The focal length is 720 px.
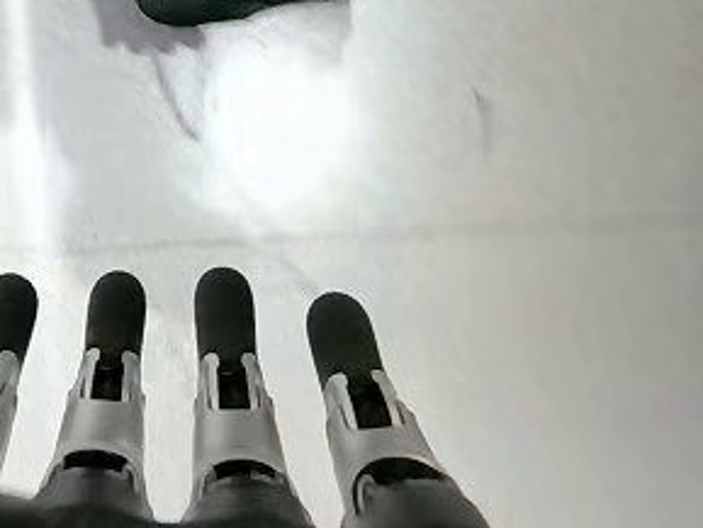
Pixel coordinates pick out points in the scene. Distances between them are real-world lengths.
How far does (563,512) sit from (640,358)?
0.15 m

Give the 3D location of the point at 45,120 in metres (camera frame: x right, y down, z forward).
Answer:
(-0.238, -0.114, 0.534)

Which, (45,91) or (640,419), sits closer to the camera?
(45,91)

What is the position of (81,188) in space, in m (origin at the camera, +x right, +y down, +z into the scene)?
(-0.214, -0.060, 0.558)

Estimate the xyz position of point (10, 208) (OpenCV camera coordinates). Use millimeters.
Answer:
(-274, -44, 550)

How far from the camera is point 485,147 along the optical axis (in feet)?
2.01

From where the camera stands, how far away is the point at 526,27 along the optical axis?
59.0 cm

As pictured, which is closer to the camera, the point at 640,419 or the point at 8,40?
the point at 8,40

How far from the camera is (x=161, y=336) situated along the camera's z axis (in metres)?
0.61

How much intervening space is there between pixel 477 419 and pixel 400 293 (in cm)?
13.1

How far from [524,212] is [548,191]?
24mm

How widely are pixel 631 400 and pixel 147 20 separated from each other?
50.1cm

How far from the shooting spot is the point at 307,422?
0.66m

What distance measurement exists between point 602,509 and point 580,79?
36.8 cm

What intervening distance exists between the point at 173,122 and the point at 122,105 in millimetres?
43

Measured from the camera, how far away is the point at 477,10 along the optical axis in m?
0.58

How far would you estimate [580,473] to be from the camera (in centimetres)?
71.1

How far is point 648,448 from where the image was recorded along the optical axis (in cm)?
71.3

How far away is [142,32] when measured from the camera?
1.742 ft

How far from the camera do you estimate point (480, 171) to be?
617 millimetres
